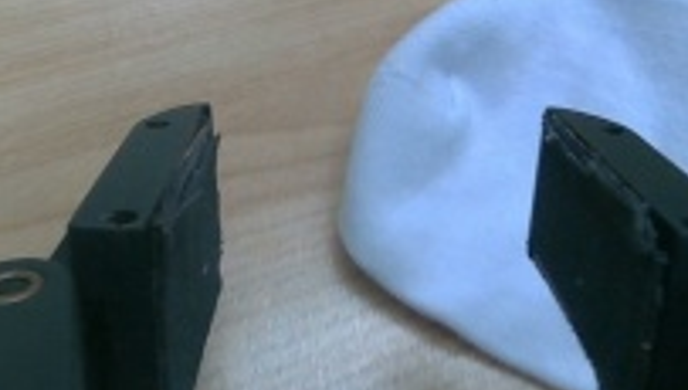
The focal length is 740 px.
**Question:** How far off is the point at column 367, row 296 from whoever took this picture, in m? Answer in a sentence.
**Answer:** The estimated depth of the point at column 367, row 296 from the camera is 0.134 meters.

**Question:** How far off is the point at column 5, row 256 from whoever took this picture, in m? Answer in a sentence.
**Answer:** The estimated depth of the point at column 5, row 256 from the camera is 0.127 meters.

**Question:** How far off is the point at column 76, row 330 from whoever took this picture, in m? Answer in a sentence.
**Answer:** The estimated depth of the point at column 76, row 330 from the camera is 0.067 meters.

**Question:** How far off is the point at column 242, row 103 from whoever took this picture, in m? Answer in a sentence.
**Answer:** The estimated depth of the point at column 242, row 103 from the camera is 0.151 meters.

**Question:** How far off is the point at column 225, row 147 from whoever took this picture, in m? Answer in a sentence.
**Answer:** The estimated depth of the point at column 225, row 147 from the camera is 0.145 meters.

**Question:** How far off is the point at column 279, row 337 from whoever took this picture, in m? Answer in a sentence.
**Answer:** The estimated depth of the point at column 279, row 337 from the camera is 0.127 meters.

